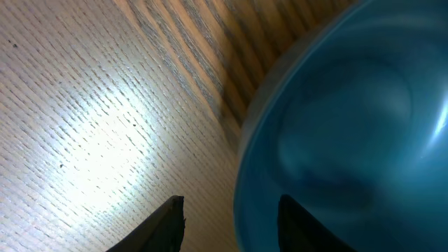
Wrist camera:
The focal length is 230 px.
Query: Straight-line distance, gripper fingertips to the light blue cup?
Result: I'd put it at 10.1 cm.
